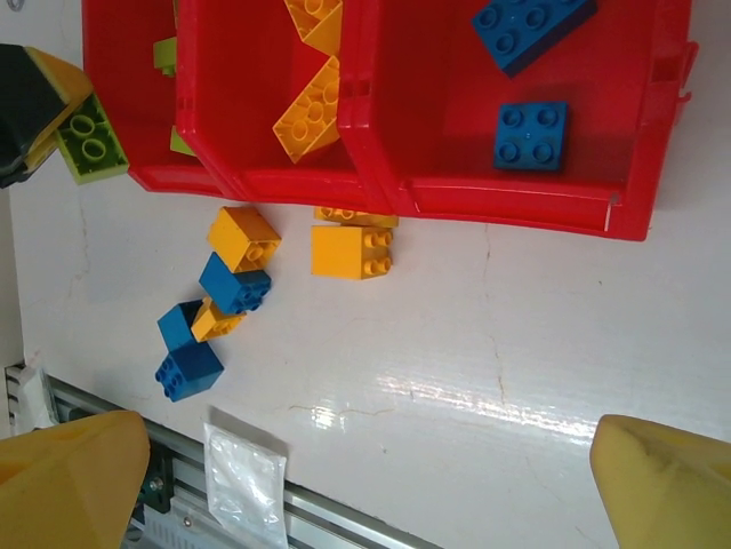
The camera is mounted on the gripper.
**Question:** Move the end effector until it points at the tray at (514, 195) — how far in each direction, sideways and vertical, in millimeters?
**Answer:** right by 65, then up by 14

**Question:** In the direction the gripper is pointing, how far off is the tray at (514, 195), in millimeters?
**Answer:** 128

